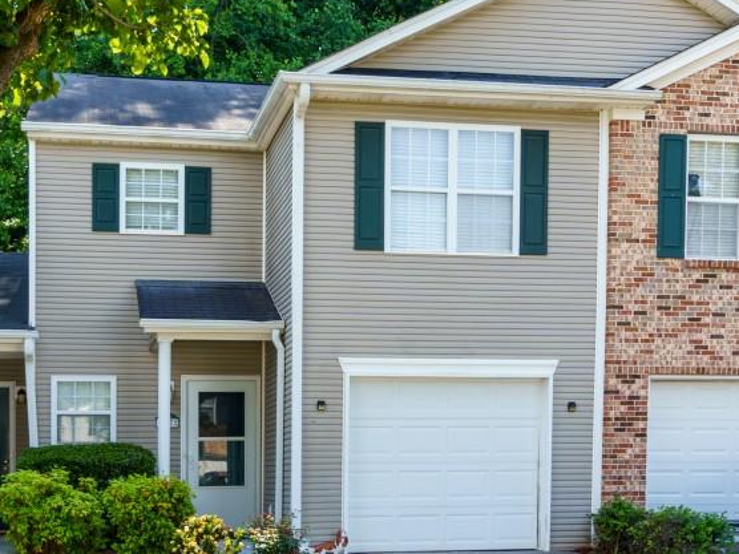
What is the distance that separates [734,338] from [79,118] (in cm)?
876

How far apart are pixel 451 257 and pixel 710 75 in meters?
3.93

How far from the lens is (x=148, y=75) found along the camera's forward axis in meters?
19.2

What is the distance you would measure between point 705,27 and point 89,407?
30.5 ft

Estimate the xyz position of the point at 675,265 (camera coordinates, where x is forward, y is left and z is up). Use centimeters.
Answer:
(1234, -366, 14)

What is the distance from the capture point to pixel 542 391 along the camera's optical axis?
39.5 feet

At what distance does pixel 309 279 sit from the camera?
11.2 m

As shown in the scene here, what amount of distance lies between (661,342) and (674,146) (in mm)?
2363

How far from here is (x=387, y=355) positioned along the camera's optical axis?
11438 mm

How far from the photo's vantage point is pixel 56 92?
20.3 ft

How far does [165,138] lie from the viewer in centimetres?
1275

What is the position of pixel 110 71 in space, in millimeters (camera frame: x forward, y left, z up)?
(21348, 5733, 4580)

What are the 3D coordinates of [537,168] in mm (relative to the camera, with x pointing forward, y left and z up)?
(11960, -1966, 1287)

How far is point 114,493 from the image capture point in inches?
382

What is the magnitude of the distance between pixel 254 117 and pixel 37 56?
26.7ft

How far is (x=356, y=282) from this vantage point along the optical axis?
11.4m

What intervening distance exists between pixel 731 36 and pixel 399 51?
157 inches

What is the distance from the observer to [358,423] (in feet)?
37.3
